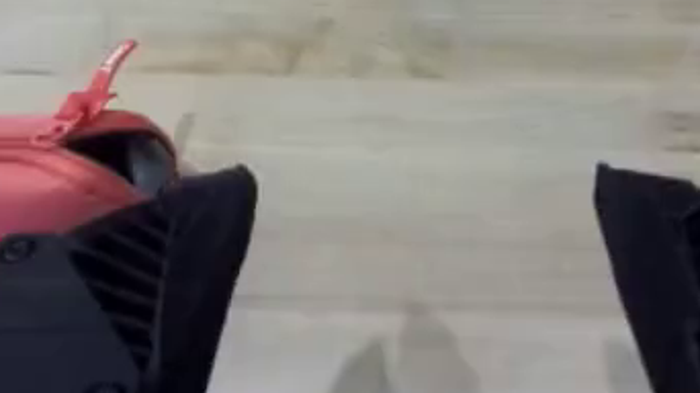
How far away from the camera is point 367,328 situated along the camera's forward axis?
1.132ft

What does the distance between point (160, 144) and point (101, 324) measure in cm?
23.6

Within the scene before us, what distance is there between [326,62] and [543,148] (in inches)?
5.18

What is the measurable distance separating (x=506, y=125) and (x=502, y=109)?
1.1cm

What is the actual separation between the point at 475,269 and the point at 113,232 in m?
0.227

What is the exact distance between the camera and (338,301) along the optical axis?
35.3cm

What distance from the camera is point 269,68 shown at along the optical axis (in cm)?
42.4

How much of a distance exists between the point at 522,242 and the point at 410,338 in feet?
0.234

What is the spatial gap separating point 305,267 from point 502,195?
0.337ft

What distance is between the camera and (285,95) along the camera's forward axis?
414mm

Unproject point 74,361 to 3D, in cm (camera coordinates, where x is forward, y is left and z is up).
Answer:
(12.1, 4.1, -2.5)

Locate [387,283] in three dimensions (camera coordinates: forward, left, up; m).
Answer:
(0.354, -0.018, -0.040)

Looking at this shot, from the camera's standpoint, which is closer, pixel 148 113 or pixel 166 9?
pixel 148 113

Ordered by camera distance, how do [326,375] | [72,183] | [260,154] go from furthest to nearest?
[260,154] > [326,375] > [72,183]

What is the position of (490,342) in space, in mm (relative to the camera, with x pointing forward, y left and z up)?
(336, -63, -65)

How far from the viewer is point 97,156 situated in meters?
0.340

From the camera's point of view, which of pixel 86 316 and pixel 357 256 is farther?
pixel 357 256

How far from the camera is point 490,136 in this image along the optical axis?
1.277 ft

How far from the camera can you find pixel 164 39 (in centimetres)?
44.2

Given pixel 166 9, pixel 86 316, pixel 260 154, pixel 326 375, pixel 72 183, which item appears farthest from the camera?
pixel 166 9

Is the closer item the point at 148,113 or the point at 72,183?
the point at 72,183

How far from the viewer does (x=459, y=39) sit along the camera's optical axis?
1.389ft

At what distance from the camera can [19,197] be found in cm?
30.8
